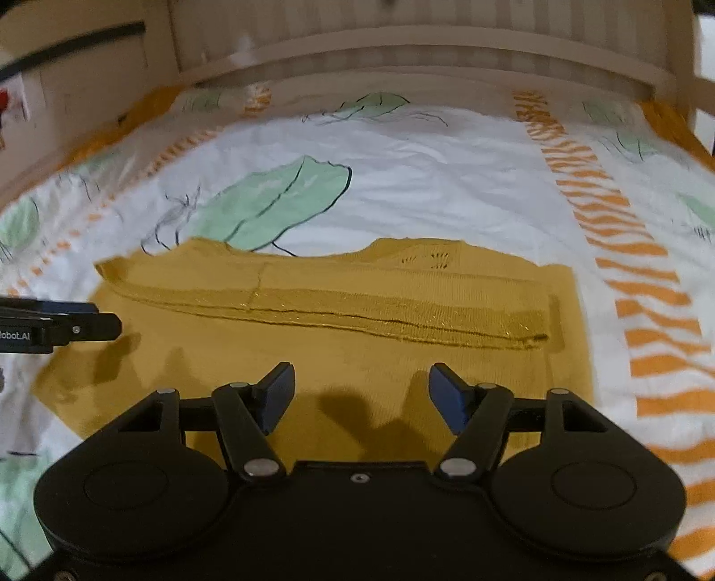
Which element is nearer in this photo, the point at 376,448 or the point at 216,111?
the point at 376,448

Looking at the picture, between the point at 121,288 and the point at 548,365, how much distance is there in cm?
37.9

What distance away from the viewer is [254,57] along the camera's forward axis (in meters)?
0.901

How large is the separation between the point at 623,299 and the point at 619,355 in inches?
2.32

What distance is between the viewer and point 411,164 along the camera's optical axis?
41.1 centimetres

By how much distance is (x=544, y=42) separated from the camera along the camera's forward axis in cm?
64.4

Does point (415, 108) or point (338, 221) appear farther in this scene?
point (415, 108)

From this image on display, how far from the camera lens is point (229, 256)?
12.00 inches

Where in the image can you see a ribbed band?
[402, 313]

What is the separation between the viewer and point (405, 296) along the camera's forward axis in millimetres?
217

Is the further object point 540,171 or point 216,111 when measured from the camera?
point 216,111

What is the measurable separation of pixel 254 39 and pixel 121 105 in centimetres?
53.5

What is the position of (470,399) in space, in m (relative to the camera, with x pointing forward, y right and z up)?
(0.096, 0.034, -0.033)

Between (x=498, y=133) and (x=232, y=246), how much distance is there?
484mm

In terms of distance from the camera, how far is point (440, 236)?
0.912 ft

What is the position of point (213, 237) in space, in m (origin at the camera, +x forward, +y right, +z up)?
(0.357, -0.173, 0.066)

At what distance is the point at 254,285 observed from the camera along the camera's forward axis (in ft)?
0.828

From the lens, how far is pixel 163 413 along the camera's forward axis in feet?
0.235
